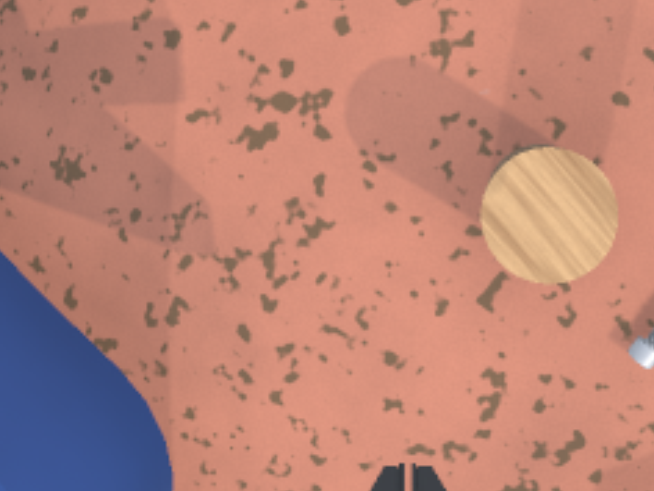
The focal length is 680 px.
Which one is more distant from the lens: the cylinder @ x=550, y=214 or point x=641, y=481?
Point x=641, y=481
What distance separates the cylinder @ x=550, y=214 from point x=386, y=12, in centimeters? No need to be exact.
Around 7 cm
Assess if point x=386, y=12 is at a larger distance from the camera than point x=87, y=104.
Nope
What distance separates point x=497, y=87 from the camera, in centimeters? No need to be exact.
Around 16 cm
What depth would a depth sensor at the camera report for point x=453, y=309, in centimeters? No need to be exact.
Around 17 cm
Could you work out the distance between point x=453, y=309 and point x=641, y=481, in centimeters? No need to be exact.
Around 7 cm
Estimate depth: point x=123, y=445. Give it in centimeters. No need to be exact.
Around 18 cm
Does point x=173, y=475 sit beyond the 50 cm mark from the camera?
Nope
